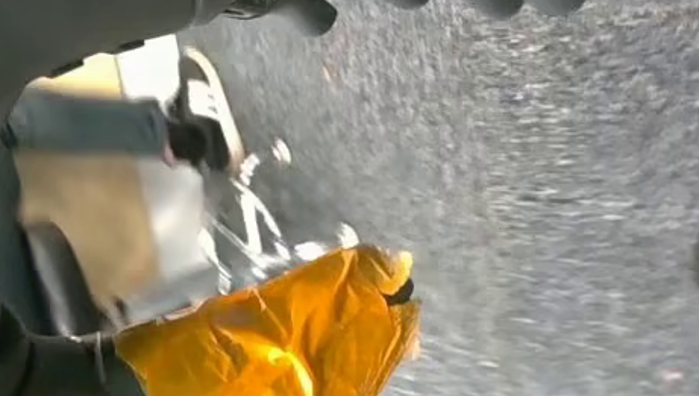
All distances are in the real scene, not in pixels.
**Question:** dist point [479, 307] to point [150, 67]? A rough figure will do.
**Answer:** I'd say 0.80 m.

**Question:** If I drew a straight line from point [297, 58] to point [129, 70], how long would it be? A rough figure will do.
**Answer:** Somewhere around 0.46 m.

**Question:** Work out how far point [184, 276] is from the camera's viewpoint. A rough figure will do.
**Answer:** Point [184, 276] sits about 1.32 m away.

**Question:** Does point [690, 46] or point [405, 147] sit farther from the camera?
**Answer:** Point [405, 147] is further.

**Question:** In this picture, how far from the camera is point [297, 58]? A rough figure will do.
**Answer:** About 0.95 m.

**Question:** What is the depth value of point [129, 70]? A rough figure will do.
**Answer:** About 1.25 m from the camera.

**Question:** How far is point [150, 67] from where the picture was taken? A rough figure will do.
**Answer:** 1.25 m.

